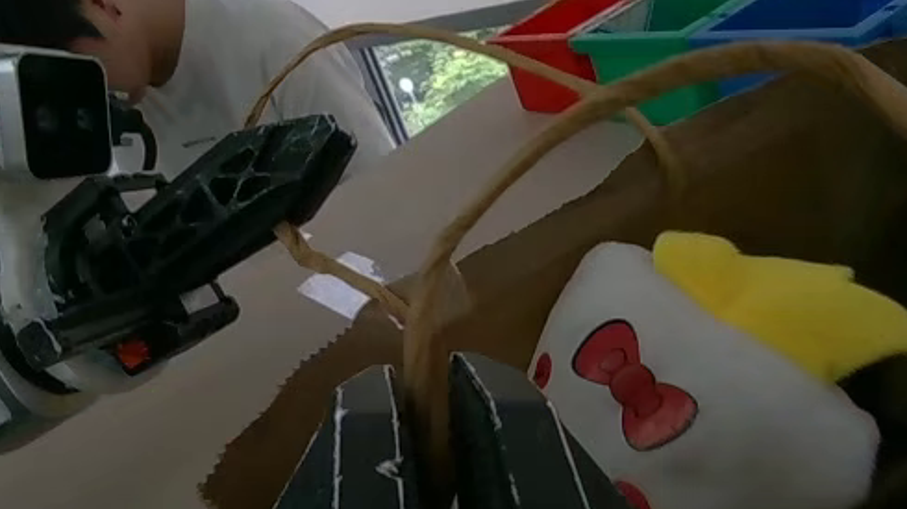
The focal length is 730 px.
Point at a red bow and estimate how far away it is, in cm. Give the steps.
Pixel: (658, 409)
Endpoints: (589, 337), (674, 437)
Size in pixels = √((674 - 589)² + (437 - 337)²) = 131 px
Actual size ≈ 3.4 cm
Distance from the camera = focal length × actual size / size in pixels = 730 × 3.4 / 131 = 18.9 cm
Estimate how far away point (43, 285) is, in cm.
23.8
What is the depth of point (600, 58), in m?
0.578
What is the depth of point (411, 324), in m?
0.094
